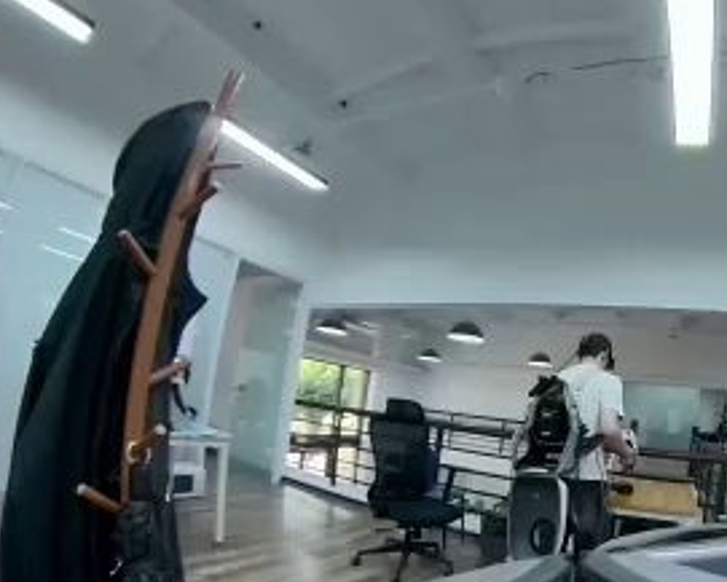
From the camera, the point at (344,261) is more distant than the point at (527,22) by 249cm.
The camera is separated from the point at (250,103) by 409cm.
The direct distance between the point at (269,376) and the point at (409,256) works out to 238cm.
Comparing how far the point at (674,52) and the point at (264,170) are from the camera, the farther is the point at (264,170).
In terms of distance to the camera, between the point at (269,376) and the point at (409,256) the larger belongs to the point at (269,376).
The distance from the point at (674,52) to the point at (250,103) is 366cm.
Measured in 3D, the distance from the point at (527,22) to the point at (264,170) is 318cm.
